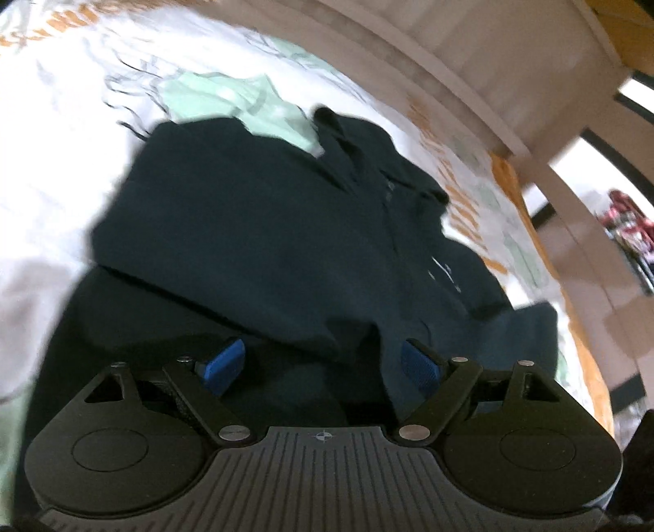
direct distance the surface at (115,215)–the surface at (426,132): 829 mm
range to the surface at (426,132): 758 mm
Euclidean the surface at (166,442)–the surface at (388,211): 311 mm
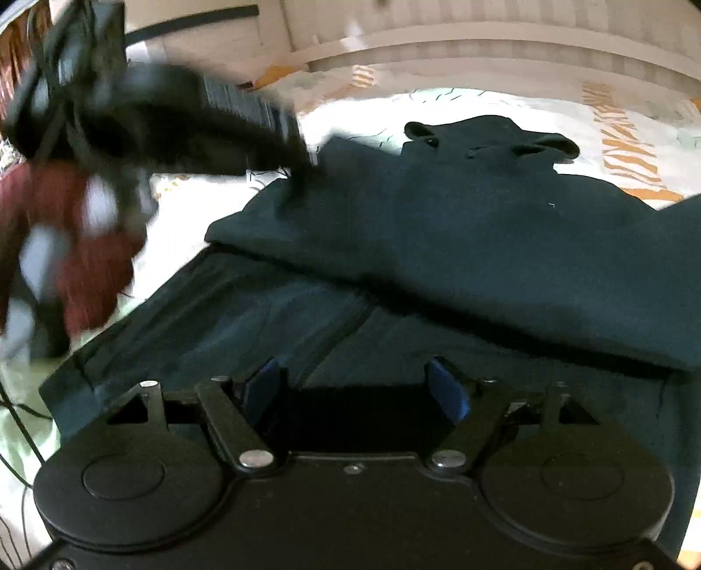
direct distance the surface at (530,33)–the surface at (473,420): 1168 mm
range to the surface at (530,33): 681 mm
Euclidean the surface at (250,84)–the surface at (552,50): 1135 mm
